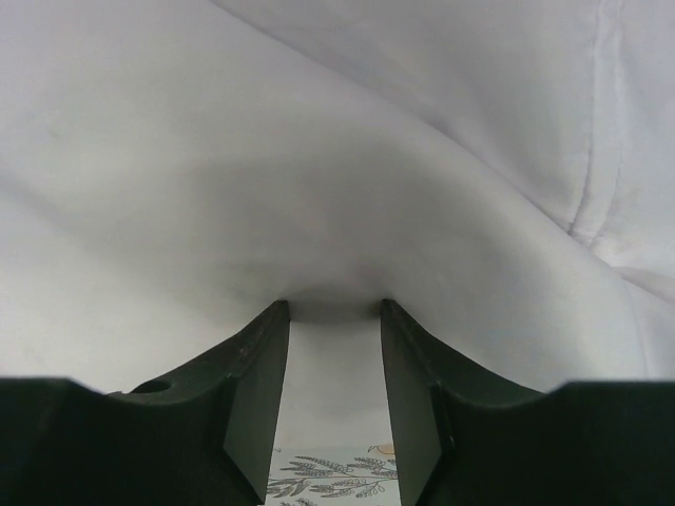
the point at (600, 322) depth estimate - 144 millimeters.
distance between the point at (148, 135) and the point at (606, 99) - 131 millimeters.
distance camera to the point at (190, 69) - 113 millimeters.
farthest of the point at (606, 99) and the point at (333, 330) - The point at (333, 330).
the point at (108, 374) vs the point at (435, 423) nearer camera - The point at (435, 423).
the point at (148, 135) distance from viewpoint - 123 millimeters.
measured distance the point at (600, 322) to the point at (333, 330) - 95 millimeters.
